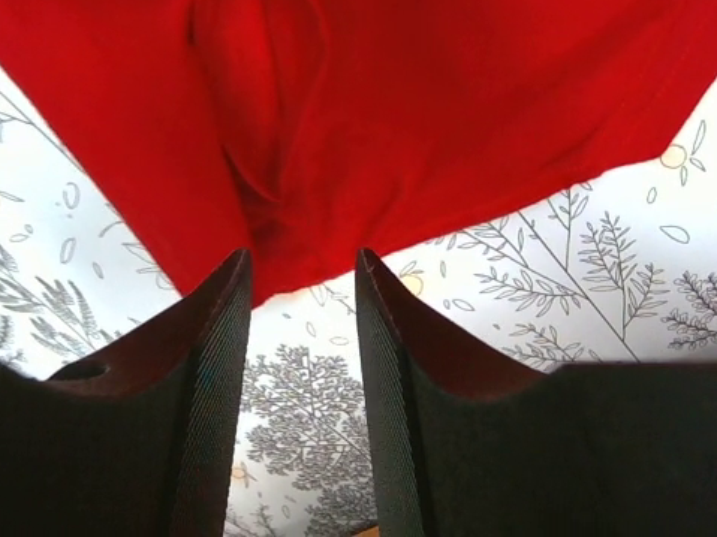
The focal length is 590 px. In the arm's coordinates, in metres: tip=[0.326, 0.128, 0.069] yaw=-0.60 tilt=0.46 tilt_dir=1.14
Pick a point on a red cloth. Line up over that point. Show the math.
Red cloth: pixel (315, 39)
Spot straight below the gripper: (315, 186)
Offset right in the image ≈ -0.001 m
Offset up in the image ≈ 0.045 m
Image right, in the arm's axes = (cos(yaw), sin(yaw)) = (cos(-0.60), sin(-0.60)) = (0.825, -0.565)
Image up, in the arm's axes = (-sin(yaw), cos(yaw)) = (0.565, 0.825)
Move = offset right * image right + offset up * image up = -0.001 * (0.825, -0.565) + 0.045 * (0.565, 0.825) = (0.025, 0.038) m
New position = tip + move = (0.326, 0.128) + (0.025, 0.038) = (0.351, 0.166) m
Distance to move = sqrt(0.025^2 + 0.038^2) = 0.045 m
Already lined up (within 0.02 m)? 0.045 >= 0.02, so no
